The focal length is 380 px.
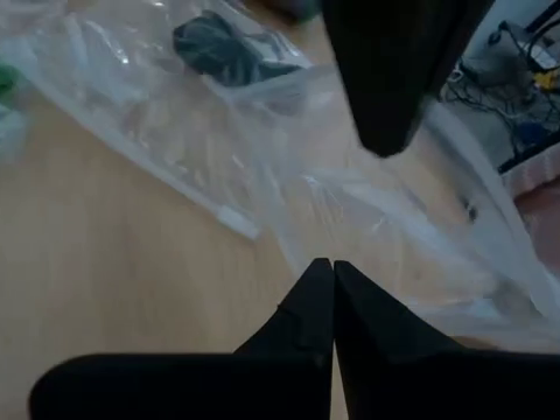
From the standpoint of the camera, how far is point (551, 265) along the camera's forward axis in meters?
0.811

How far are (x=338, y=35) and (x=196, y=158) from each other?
154 millimetres

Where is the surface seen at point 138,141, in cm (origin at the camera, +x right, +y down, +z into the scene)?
(-8.3, -4.0, 22.4)

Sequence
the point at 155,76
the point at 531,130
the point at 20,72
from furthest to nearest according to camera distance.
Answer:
the point at 531,130
the point at 155,76
the point at 20,72

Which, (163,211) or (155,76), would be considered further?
(155,76)

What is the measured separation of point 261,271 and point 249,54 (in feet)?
0.498

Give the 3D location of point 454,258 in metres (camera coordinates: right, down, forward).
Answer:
(0.143, 0.040, 0.306)

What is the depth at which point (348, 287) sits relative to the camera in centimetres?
8.4

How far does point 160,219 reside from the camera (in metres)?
0.211

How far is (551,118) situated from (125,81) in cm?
256.4

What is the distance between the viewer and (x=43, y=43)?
219 mm

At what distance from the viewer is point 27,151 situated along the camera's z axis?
0.194 m

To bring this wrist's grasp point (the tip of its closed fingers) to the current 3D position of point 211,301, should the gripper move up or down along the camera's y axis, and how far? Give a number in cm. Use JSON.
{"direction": "down", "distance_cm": 3.0}

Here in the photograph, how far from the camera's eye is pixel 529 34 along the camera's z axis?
7.826 ft

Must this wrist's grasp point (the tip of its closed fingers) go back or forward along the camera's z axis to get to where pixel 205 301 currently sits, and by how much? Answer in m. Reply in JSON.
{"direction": "forward", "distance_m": 0.094}

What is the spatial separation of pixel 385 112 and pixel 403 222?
0.207m

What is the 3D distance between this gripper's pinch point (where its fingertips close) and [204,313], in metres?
0.111

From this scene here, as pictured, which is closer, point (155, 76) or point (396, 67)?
point (396, 67)

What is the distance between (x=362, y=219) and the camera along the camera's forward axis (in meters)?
0.278

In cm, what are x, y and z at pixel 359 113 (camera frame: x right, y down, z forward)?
(2.4, -2.9, 11.3)

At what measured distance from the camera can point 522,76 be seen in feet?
7.288

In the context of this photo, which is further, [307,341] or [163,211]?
[163,211]

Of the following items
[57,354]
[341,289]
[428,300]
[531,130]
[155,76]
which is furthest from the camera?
[531,130]

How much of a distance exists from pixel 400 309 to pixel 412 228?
0.241 metres

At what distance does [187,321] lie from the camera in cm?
19.4

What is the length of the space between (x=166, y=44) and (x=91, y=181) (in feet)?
0.390

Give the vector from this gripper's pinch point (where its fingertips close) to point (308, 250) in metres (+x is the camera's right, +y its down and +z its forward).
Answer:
(0.005, 0.007, 0.137)
